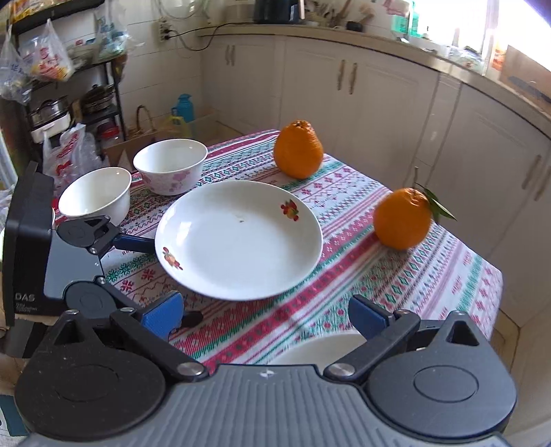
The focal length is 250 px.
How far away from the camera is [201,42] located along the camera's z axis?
4.618ft

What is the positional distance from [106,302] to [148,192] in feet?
0.801

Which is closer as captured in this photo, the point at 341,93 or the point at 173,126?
the point at 341,93

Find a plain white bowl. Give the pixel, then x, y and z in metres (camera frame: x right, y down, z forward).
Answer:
(94,194), at (-0.256, -0.062, 0.316)

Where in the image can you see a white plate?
(238, 240)

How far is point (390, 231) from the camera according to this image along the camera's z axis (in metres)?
0.297

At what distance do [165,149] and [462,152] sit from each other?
912mm

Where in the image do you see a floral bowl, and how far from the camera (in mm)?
(170, 165), 387 mm

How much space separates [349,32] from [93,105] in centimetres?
138.8

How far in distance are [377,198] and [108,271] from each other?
1.336 ft

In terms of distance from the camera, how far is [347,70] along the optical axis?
0.864m

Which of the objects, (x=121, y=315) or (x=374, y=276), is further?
(x=374, y=276)

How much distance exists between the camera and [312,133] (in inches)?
14.38

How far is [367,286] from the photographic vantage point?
27.5cm

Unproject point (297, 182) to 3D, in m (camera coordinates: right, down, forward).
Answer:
(0.049, -0.086, 0.408)

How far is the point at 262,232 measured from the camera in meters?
0.321

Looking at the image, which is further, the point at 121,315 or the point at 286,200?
the point at 286,200

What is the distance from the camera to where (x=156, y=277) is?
26.4 cm

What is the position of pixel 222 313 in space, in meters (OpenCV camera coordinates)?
(-0.043, 0.076, 0.241)

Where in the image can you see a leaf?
[440, 208]

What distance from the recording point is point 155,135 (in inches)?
40.99
